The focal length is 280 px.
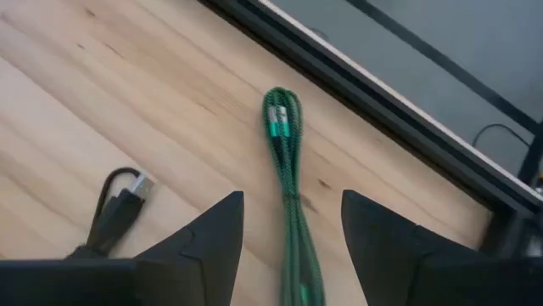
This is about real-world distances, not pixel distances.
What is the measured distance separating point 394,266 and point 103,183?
0.185m

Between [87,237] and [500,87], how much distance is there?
1.833 metres

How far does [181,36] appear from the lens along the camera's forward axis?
223mm

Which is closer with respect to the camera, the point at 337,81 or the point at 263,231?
the point at 263,231

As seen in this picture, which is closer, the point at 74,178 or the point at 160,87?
the point at 74,178

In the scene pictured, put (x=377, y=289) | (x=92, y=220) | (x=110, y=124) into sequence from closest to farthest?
(x=377, y=289) < (x=92, y=220) < (x=110, y=124)

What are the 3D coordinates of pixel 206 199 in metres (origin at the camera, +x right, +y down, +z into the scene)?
(-0.044, 0.031, 0.193)

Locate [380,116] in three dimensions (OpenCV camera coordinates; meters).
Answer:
(0.089, -0.031, 0.219)

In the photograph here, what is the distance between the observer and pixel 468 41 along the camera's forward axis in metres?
1.442

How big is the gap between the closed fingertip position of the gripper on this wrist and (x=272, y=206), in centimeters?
9.1

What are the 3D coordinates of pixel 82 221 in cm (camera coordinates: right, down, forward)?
(-12.1, 4.3, 17.7)

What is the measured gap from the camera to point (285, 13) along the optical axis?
0.231 meters

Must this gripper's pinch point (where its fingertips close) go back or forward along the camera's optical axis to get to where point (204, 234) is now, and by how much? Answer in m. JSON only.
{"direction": "back", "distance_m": 0.041}

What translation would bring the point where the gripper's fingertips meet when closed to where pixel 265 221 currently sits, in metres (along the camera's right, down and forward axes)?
(-0.013, 0.029, 0.086)

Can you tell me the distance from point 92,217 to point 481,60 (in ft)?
5.998

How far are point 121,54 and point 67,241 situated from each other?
0.456 ft

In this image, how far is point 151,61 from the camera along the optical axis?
0.700 feet

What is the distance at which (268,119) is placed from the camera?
20.1cm

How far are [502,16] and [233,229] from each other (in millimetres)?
2104

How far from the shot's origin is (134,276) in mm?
34

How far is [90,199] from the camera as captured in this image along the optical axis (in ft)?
0.595

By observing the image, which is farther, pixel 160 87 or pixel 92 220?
pixel 160 87

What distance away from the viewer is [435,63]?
1.380 meters

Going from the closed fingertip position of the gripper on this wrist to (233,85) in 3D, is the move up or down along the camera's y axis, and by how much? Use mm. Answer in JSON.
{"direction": "up", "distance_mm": 74}

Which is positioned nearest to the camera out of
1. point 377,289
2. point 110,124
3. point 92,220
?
point 377,289

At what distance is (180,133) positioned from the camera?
0.202 metres
